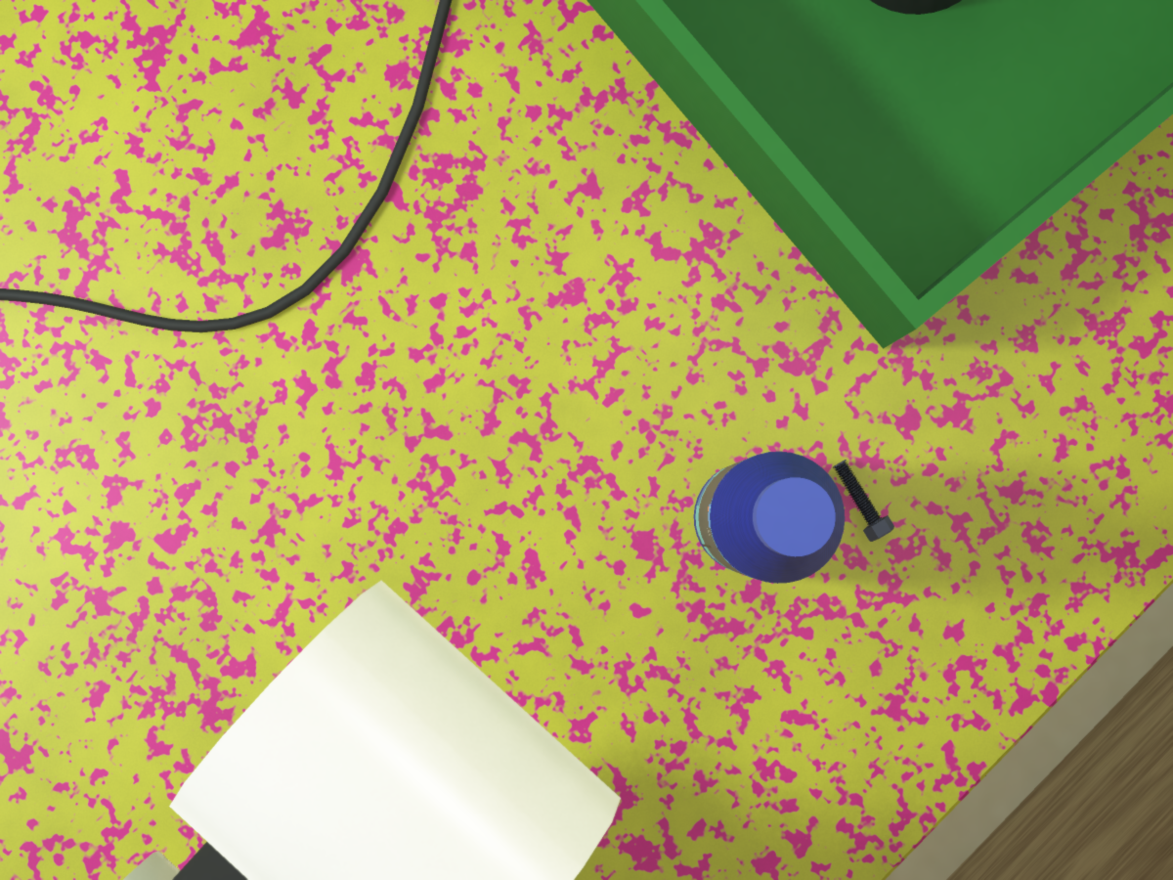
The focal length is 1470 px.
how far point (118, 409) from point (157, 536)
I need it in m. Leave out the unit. 0.066
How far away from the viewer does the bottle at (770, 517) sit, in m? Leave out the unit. 0.556
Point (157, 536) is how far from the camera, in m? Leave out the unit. 0.725
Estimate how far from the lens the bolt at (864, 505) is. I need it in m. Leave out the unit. 0.714
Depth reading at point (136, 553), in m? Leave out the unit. 0.724
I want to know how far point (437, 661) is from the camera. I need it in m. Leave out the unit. 0.317
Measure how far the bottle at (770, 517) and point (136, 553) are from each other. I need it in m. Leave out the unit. 0.338
